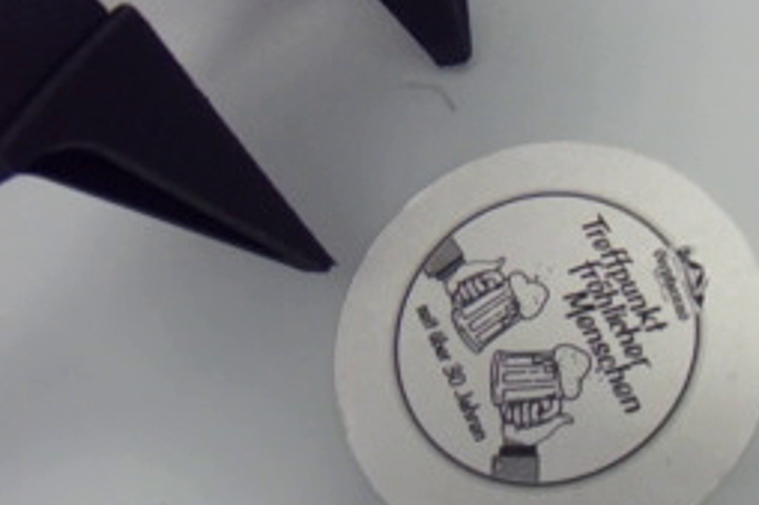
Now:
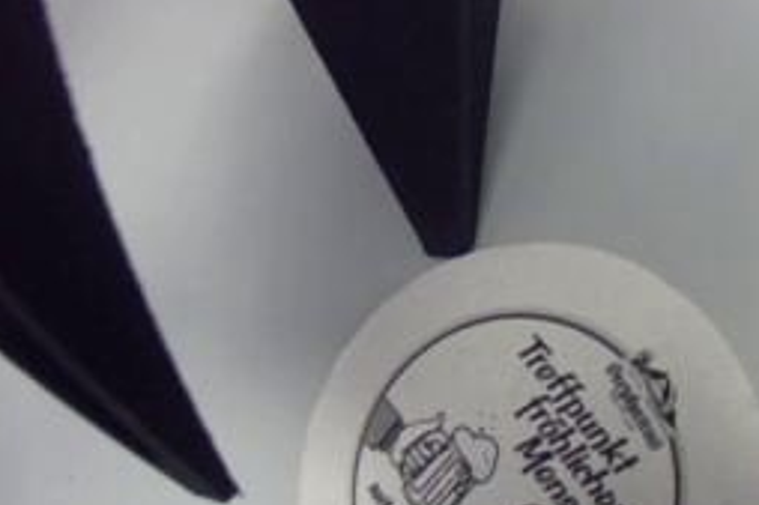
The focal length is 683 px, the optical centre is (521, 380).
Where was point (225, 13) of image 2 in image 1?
hidden
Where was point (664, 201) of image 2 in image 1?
[710, 468]
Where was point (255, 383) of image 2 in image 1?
out of view
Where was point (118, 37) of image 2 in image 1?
hidden
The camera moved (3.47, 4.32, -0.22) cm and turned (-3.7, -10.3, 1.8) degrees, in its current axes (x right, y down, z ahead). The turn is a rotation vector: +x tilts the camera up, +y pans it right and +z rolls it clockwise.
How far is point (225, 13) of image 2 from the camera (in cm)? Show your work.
Same point in image 1: hidden, so can't triangulate
Estimated depth ≈ 22.1 cm
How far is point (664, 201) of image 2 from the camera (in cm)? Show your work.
Same point in image 1: (710, 468)
Lens distortion: small
With the camera's turn undone = (710, 468) rotated by (3.7, 10.3, -1.8) degrees = (851, 420)
Parallax in y = 420 - 201 = 219 px
Pixels from centre = 420 - 380 = 40 px
Depth = (focal length · move down - pixels from centre · move ahead) / parallax = (683 · 4.32 - 40 · (-0.22)) / 219 = (2950.56 - (-8.8)) / 219 = 2959.36 / 219 = 13.5 cm
